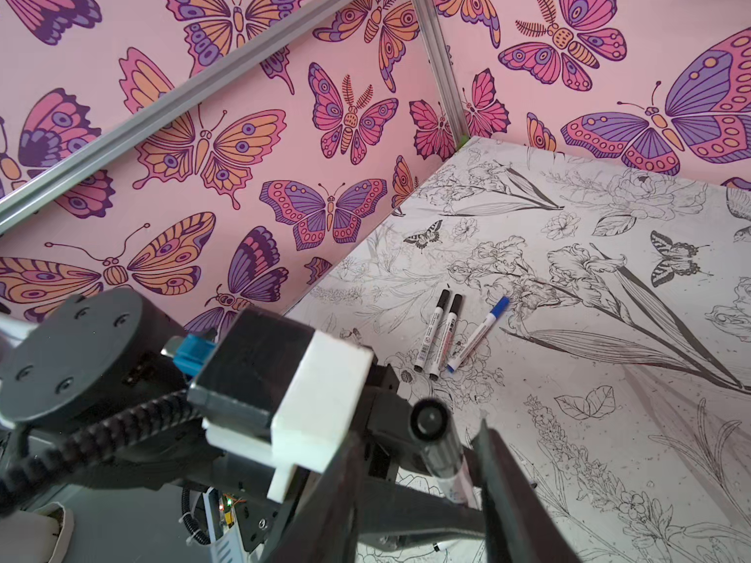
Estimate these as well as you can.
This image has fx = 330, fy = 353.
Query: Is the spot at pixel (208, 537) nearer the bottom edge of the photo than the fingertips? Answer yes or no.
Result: Yes.
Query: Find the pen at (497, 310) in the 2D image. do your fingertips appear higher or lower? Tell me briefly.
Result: The fingertips are lower in the 2D image.
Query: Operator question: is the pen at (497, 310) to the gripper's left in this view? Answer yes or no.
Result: no
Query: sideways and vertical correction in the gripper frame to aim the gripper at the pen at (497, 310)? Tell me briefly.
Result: Move the gripper 12.5 centimeters right and 20.1 centimeters down.
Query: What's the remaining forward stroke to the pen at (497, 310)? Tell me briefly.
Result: 35.4 centimeters or so.
